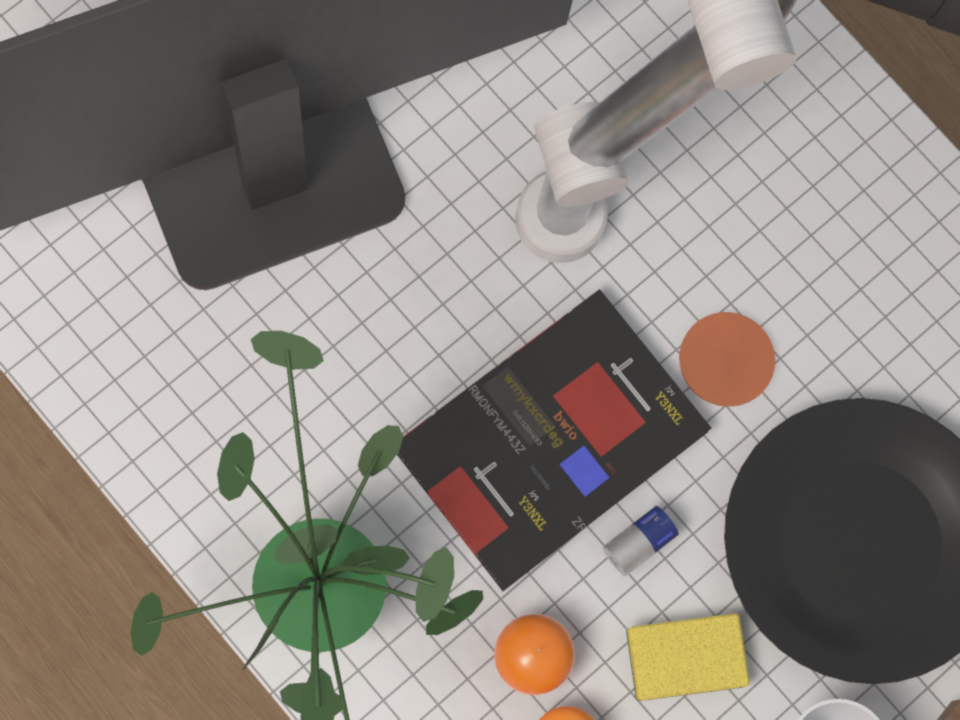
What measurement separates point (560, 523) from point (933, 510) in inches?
13.40

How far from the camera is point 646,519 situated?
5.808 ft

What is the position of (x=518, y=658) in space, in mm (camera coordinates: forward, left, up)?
(1705, -33, -254)

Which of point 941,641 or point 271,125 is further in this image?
point 941,641

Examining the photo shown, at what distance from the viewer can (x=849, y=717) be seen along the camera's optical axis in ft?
5.666

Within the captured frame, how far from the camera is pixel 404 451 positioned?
1.781 meters

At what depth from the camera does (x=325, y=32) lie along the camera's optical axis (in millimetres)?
1564

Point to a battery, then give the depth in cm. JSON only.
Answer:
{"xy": [640, 540], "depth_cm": 176.1}

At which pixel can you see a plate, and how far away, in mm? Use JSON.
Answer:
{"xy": [851, 540], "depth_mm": 1801}

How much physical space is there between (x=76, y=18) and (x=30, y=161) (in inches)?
9.07

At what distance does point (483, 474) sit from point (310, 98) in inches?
14.35

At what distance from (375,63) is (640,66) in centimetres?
32.6

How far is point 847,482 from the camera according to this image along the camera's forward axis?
1.812 metres

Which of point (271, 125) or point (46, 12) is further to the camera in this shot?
point (46, 12)

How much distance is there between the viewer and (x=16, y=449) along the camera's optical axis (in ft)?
8.416

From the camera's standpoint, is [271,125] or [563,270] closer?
[271,125]

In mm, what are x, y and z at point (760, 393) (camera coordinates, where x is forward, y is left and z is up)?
(1826, -255, -30)

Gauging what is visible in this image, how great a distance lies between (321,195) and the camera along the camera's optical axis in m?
1.838

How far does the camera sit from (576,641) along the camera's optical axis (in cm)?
177.2
